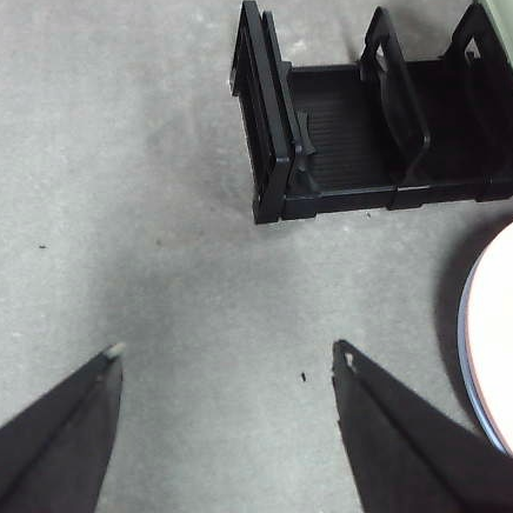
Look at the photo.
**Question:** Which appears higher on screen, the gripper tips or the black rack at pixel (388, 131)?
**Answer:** The black rack at pixel (388, 131)

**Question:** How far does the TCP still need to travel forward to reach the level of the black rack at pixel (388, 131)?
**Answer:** Roughly 262 mm

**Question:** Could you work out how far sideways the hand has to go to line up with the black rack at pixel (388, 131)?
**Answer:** Right: 108 mm

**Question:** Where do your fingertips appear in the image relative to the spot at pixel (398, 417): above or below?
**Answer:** Above

